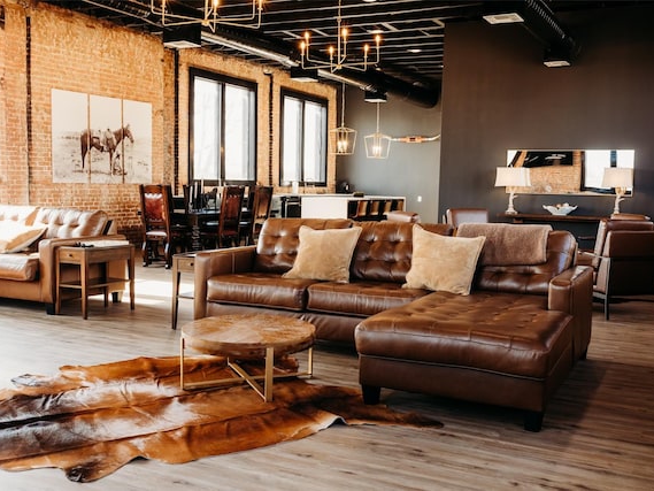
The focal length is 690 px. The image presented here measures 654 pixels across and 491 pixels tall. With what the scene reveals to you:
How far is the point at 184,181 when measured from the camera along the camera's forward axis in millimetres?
12112

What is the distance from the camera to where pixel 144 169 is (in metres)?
11.2

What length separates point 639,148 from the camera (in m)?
9.39

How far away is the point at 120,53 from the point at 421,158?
759cm

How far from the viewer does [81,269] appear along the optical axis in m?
6.01

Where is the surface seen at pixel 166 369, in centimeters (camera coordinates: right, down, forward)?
(-99, 76, 422)

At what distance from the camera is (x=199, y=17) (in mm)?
8507

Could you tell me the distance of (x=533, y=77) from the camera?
9878 mm

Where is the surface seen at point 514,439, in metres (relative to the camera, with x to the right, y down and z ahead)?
(0.89, 0.92, 3.26)

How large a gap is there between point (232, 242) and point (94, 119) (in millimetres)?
2879

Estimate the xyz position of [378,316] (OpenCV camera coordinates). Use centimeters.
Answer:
(29, 39, 379)

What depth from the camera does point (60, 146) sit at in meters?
9.70

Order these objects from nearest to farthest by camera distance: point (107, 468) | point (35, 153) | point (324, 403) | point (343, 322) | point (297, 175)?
1. point (107, 468)
2. point (324, 403)
3. point (343, 322)
4. point (35, 153)
5. point (297, 175)

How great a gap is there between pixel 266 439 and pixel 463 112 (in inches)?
318

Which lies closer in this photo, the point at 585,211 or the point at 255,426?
the point at 255,426

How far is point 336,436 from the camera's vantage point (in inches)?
127

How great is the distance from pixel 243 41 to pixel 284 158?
5.27 metres

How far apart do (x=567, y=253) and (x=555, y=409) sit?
55.7 inches

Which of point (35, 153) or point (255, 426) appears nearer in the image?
point (255, 426)

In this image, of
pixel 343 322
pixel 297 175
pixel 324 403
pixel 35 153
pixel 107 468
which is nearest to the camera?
pixel 107 468

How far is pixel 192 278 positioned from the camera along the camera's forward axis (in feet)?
27.4

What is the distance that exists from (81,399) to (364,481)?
168cm

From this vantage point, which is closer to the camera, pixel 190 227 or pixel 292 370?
pixel 292 370
